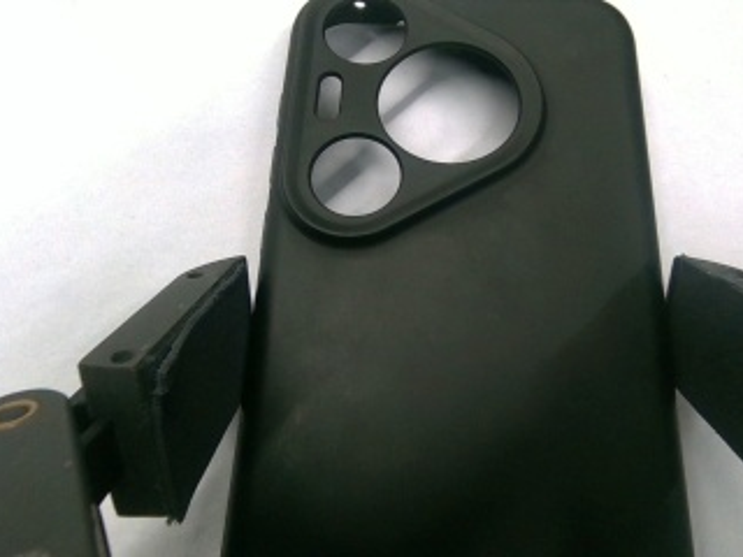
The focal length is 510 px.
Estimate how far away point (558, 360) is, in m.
0.08
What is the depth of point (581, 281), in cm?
8.6
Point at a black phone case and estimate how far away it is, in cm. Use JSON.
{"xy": [460, 432], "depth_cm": 8.0}
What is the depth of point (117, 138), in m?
0.12
